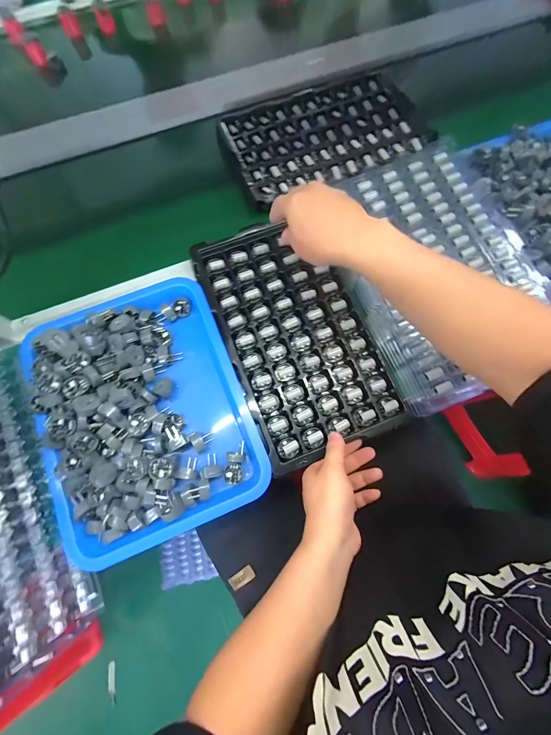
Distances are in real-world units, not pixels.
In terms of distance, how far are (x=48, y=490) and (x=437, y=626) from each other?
17.44 inches

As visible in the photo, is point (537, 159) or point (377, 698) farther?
point (537, 159)

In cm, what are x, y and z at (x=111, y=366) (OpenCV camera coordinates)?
(-22.1, -0.1, 41.7)

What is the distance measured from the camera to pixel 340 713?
0.222 metres

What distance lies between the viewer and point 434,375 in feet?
1.355

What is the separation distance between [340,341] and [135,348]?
0.291 m

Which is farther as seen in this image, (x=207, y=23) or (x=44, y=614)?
(x=207, y=23)

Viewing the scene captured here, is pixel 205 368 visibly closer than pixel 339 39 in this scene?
Yes

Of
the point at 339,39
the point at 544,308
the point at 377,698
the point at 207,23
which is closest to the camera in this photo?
the point at 377,698

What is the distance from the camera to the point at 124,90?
0.995 metres

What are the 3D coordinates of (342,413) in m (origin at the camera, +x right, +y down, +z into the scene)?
(0.091, 0.063, 0.421)

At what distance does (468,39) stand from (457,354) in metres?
1.195

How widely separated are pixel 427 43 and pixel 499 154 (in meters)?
0.924

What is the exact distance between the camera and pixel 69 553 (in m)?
0.374

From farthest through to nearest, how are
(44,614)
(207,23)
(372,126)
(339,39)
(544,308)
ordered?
(339,39)
(207,23)
(372,126)
(44,614)
(544,308)

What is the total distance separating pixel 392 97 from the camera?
58.7cm

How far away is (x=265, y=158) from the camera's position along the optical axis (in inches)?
21.16

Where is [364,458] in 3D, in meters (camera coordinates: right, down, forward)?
(0.118, 0.122, 0.412)

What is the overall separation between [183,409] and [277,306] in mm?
206

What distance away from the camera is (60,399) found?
0.392 meters

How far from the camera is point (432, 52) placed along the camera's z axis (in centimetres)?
103.1

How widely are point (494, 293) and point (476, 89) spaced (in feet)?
3.739

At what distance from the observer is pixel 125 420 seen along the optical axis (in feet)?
1.356
